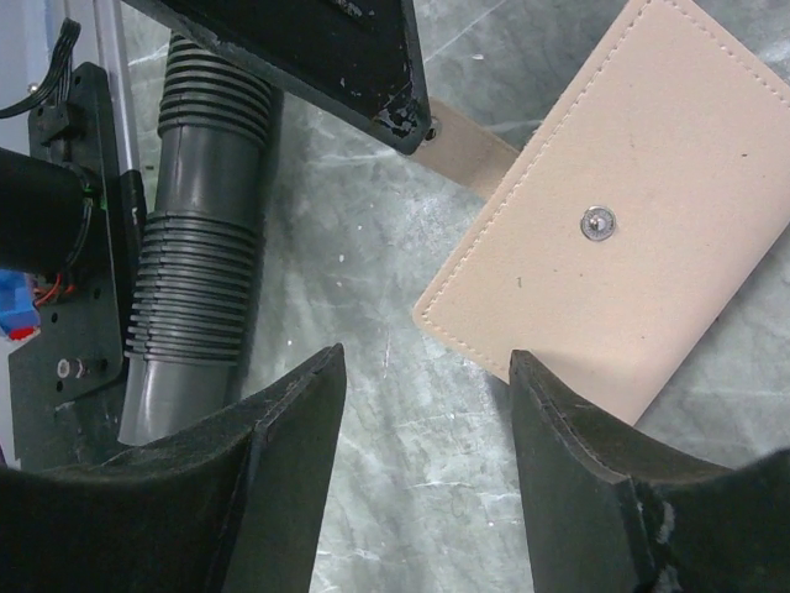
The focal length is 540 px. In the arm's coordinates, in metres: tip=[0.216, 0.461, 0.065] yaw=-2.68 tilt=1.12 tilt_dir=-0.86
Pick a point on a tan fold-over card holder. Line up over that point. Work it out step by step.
Tan fold-over card holder: at (680, 141)
Going straight down, the gripper lands at: (493, 369)
Offset right in the image ≈ 0.070 m
Offset up in the image ≈ 0.055 m
Image right, in the arm's axes = (cos(yaw), sin(yaw)) = (cos(-2.68), sin(-2.68)) = (-0.895, -0.445)
Image up, in the arm's axes = (-sin(yaw), cos(yaw)) = (0.445, -0.895)
Move = offset right × image right + offset up × image up = 0.070 × (-0.895, -0.445) + 0.055 × (0.445, -0.895) = (-0.038, -0.080) m
Target = tip + move = (0.216, 0.461) + (-0.038, -0.080) = (0.178, 0.381) m
Distance to move = √((-0.038)² + (-0.080)²) = 0.089 m
Lined up already (within 0.02 m)? 0.089 ≥ 0.02, so no
